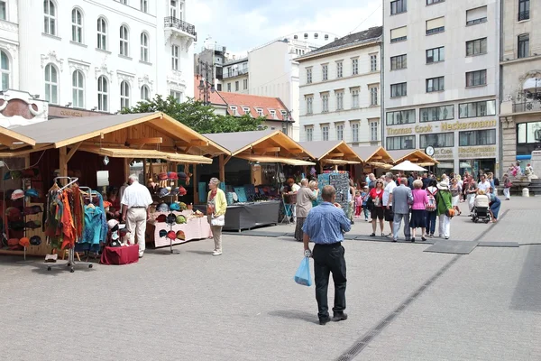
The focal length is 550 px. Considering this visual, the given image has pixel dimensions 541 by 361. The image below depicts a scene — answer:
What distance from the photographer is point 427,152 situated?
118 feet

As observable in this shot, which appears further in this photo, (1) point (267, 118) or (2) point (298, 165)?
(1) point (267, 118)

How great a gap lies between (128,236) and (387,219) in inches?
273

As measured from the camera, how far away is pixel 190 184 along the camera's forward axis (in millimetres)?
19188

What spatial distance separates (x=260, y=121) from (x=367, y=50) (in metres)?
17.8

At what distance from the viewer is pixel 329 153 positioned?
2473cm

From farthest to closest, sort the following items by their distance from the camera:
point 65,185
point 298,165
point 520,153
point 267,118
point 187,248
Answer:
point 267,118
point 520,153
point 298,165
point 187,248
point 65,185

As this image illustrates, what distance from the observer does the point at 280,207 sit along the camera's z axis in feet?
61.9

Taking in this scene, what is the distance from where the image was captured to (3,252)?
1182 cm

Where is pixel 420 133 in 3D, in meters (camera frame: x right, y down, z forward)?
(14.03, -4.42, 51.03)

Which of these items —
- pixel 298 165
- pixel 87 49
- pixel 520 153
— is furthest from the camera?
pixel 520 153

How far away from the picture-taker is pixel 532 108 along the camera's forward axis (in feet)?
141

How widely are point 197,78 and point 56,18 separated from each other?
33230 mm

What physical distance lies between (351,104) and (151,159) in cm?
4426

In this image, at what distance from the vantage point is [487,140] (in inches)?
1823

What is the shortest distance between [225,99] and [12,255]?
58.3 metres

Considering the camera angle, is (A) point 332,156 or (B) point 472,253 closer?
(B) point 472,253

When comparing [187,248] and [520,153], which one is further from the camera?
[520,153]

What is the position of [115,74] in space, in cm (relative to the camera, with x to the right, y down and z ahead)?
(-975, -668, 3444)

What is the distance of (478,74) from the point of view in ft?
153

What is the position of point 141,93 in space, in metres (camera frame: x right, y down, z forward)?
(-8.75, -5.88, 36.91)

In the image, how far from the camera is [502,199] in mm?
31719

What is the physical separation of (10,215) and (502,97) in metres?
42.7
